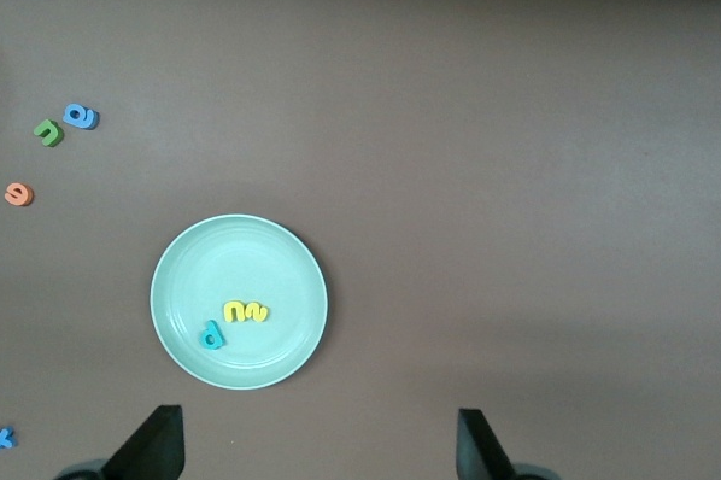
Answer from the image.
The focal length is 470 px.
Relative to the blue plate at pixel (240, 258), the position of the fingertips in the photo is lower.
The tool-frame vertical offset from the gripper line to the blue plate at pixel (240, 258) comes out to 6 millimeters up.
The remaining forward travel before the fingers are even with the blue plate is 374 millimeters.
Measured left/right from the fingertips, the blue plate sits 117 millimeters to the left.
